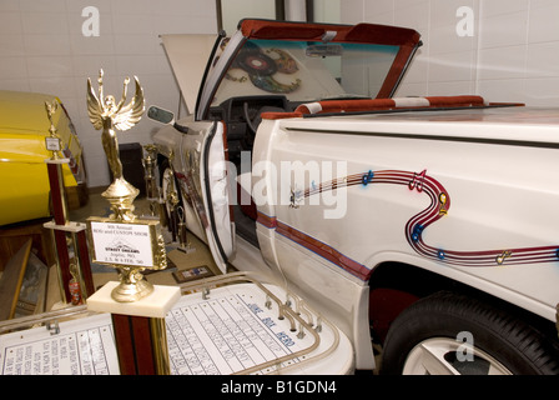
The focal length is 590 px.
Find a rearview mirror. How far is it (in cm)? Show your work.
Location: (323, 50)
Edges: (305, 53), (342, 49)
Span in the image = sqrt((342 - 305)^2 + (53 - 49)^2) = 37 px
Actual span ≈ 22.9 cm
Depth = focal length * actual span / span in the image = 590 * 22.9 / 37 = 365.2 cm
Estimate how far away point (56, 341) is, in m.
2.48
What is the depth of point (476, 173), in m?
1.78
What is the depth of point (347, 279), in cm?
233.2
